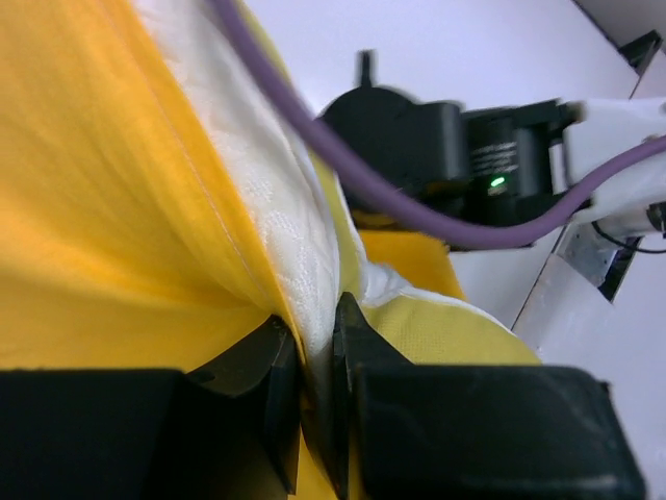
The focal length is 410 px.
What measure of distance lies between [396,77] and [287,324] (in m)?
0.454

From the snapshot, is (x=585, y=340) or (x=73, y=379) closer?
(x=73, y=379)

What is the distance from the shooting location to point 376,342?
0.095 metres

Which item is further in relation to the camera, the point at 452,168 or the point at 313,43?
the point at 313,43

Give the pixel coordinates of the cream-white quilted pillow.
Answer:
(281,208)

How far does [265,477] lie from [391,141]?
135mm

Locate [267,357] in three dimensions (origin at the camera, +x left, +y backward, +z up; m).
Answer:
(0.014, -0.086, -0.022)

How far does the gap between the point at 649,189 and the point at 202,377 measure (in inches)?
8.79

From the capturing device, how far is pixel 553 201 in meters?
0.209

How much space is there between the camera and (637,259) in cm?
59.6

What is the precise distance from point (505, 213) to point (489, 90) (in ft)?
1.259

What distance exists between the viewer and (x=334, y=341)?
0.103 metres

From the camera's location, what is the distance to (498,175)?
220 millimetres

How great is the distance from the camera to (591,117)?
0.673ft

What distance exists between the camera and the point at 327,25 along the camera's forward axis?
464 millimetres

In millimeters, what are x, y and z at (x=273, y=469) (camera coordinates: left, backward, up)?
(11, -73, -39)

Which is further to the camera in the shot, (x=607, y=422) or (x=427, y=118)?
(x=427, y=118)

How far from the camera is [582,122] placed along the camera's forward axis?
0.207m
